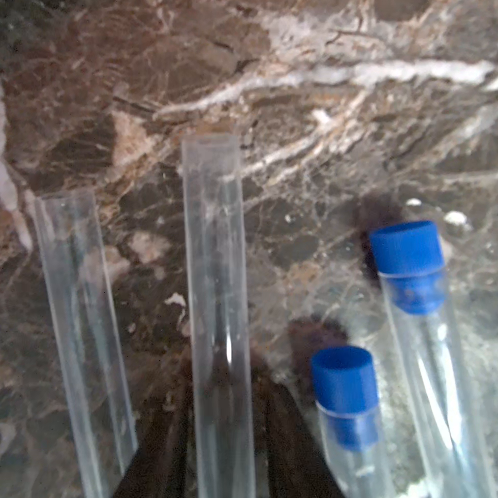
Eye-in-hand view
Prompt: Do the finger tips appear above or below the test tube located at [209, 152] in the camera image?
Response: In the camera image, the finger tips are below the test tube located at [209, 152].

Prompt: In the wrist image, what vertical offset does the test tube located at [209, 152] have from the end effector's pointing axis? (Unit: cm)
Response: About 5.6 centimeters up.

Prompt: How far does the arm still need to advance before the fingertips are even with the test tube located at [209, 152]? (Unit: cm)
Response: It's 3.1 centimeters.

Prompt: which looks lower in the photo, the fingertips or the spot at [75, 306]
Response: In the photo, the fingertips appear lower than the spot at [75, 306].

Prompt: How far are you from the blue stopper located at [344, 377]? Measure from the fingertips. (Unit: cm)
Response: approx 3.4 centimeters

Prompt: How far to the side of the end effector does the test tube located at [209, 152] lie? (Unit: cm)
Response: For the test tube located at [209, 152]: 0.3 centimeters to the left.

